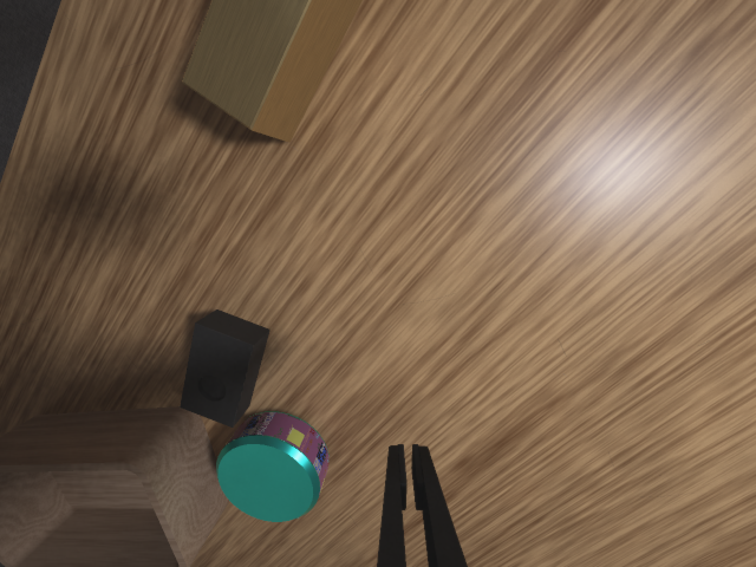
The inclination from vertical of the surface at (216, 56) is 90 degrees.
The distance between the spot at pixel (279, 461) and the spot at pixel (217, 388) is 7.1 centimetres.
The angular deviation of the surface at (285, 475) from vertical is 90 degrees.
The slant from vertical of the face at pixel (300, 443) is 1 degree.
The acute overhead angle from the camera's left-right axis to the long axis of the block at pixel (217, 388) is 70 degrees.
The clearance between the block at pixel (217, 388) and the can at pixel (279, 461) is 0.7 centimetres.
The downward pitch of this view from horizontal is 72 degrees.
